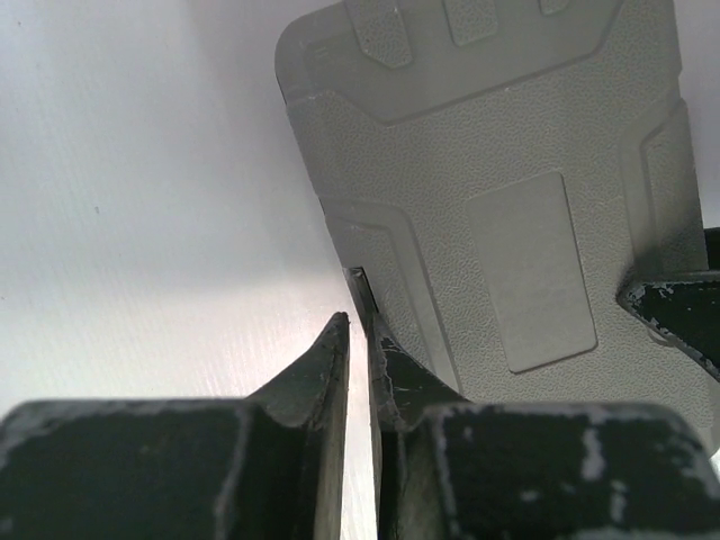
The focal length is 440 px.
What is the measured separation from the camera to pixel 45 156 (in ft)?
0.57

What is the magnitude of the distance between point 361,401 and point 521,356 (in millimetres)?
81

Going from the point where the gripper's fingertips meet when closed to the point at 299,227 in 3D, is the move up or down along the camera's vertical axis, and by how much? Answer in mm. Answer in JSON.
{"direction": "up", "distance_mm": 36}

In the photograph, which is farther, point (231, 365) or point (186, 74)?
point (231, 365)

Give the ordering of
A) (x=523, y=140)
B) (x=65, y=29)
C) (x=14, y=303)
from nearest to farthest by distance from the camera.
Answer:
(x=523, y=140) → (x=65, y=29) → (x=14, y=303)

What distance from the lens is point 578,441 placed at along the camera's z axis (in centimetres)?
3.2

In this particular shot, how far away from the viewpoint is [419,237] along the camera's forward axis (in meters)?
0.14

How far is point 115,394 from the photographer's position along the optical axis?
7.95 inches

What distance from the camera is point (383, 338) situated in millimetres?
119

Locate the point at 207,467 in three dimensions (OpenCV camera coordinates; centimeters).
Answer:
(-1.1, 1.4, 3.1)

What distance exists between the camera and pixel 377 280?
150 mm

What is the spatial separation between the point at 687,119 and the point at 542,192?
0.05 m

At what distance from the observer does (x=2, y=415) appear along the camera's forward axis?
203 millimetres

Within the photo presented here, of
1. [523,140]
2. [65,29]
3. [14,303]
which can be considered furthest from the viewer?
[14,303]

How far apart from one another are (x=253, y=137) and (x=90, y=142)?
65 mm

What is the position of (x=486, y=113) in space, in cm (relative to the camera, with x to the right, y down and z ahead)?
(3.8, -4.9, 13.6)

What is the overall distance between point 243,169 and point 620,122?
135mm

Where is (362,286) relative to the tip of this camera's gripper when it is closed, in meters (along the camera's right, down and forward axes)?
(0.002, -0.013, 0.004)

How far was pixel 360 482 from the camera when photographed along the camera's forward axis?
0.22 meters

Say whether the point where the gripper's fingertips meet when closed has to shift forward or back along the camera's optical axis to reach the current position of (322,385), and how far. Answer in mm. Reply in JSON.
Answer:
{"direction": "back", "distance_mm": 62}

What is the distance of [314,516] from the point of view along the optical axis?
6.2cm

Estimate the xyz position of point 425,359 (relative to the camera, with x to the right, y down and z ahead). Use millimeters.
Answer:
(22, 32, 157)

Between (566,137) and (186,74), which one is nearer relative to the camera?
(566,137)

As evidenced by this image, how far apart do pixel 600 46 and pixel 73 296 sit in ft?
0.73

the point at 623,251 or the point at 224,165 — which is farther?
the point at 224,165

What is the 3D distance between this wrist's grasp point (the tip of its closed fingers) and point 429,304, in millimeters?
26

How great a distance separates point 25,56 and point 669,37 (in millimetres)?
224
